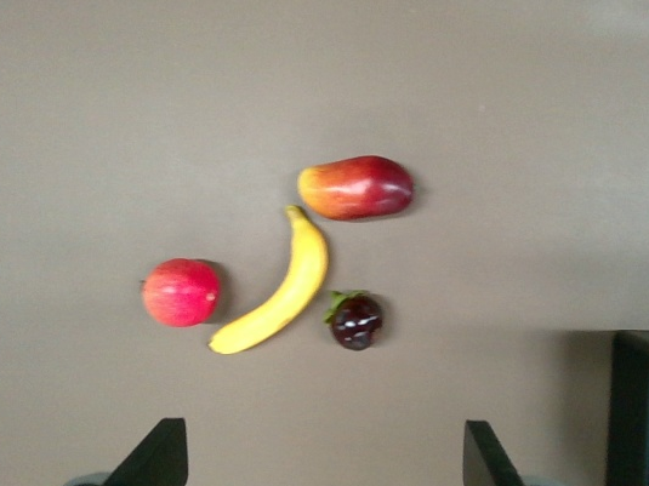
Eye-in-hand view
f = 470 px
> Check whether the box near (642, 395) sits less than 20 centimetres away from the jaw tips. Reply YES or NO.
NO
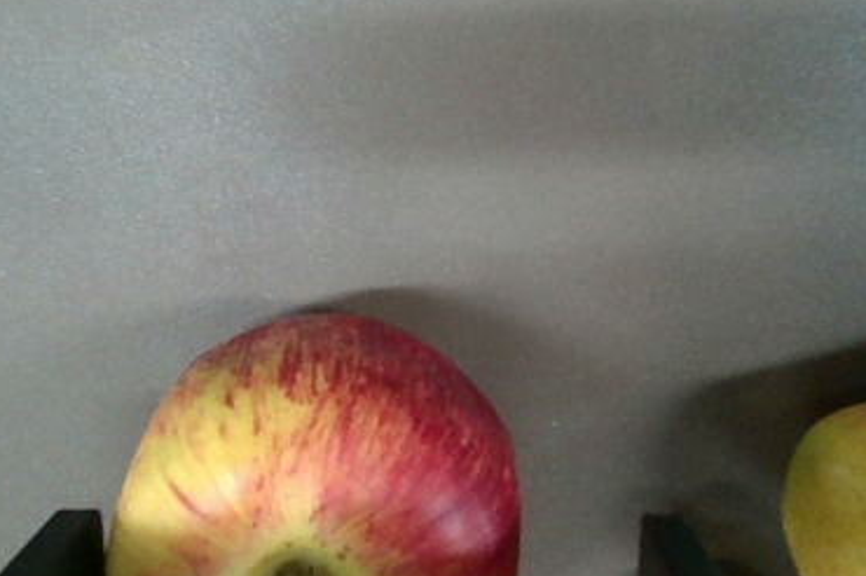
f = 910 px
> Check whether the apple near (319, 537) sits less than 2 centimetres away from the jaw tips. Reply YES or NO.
NO
